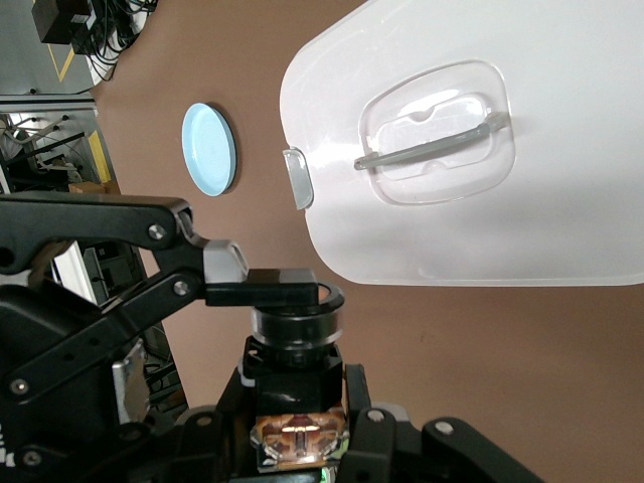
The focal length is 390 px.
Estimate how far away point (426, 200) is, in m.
0.32
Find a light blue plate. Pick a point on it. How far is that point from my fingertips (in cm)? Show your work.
Where the fingertips would meet: pixel (298, 384), depth ≈ 16.4 cm
Light blue plate: pixel (206, 136), depth ≈ 79.3 cm
Ahead = object depth - fingertip depth = 79.3 - 16.4 = 62.9 cm
Right of the fingertips ≈ -22.9 cm
Down from the fingertips ≈ -27.8 cm
Total distance = sqrt(ahead^2 + right^2 + down^2) = sqrt(62.9^2 + (-22.9)^2 + (-27.8)^2) = 72.5 cm
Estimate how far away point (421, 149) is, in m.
0.31
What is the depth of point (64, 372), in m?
0.13
